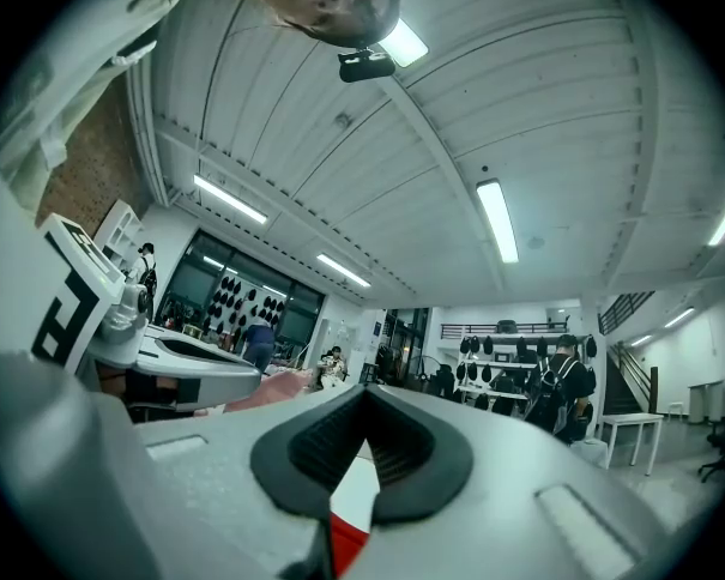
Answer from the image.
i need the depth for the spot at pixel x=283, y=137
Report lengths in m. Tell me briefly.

Roughly 1.36 m.

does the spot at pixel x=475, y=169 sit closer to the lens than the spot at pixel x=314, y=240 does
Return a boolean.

True

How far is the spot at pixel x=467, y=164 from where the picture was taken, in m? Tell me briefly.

About 1.33 m from the camera.

